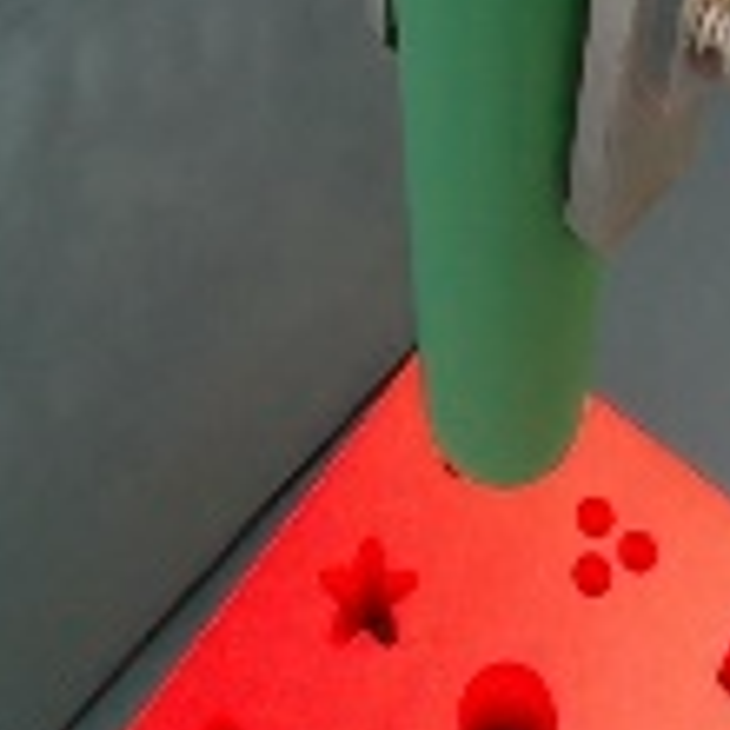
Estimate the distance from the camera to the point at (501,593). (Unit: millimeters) The camera is 403 millimetres from the point at (501,593).
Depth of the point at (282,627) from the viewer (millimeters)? The point at (282,627) sits about 404 millimetres away.
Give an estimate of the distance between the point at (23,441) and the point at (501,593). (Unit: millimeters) ~196 millimetres
